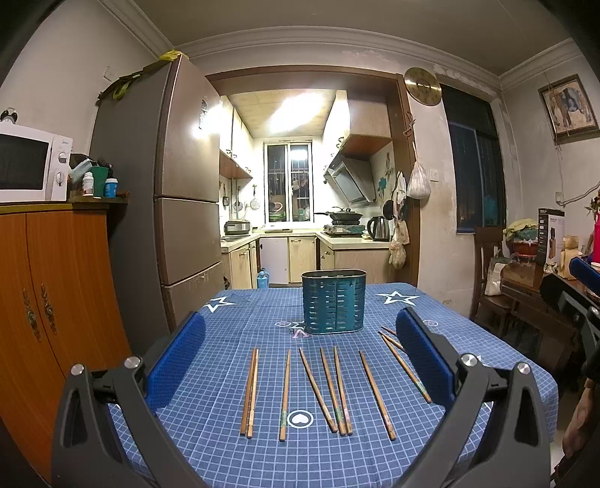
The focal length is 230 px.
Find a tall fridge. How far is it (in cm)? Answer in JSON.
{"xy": [188, 210], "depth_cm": 94.0}
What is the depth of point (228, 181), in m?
3.306
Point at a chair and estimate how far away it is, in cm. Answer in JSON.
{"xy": [480, 269], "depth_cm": 145.7}
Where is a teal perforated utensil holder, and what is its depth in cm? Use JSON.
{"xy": [333, 301], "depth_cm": 51.2}
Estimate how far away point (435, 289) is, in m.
1.520
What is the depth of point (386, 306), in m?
0.664
